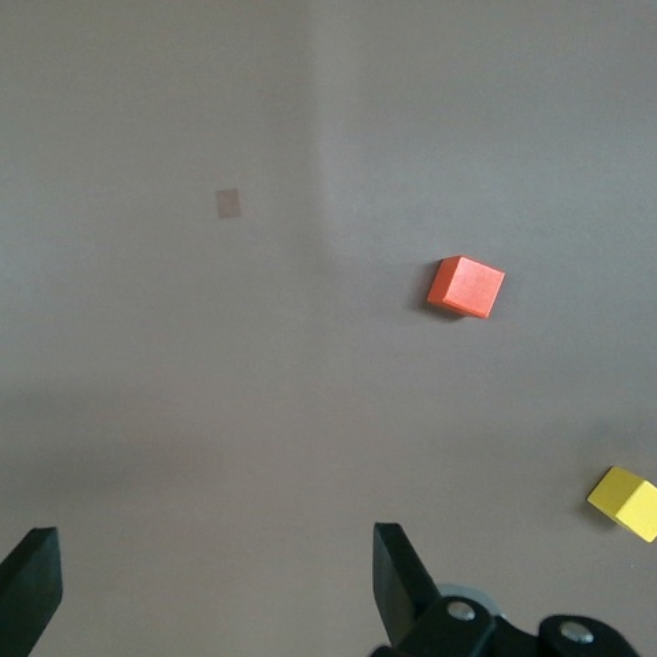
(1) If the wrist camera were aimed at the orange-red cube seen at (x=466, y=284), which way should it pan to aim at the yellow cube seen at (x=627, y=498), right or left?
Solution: Right.
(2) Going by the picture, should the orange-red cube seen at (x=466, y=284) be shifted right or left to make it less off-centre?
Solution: Left.
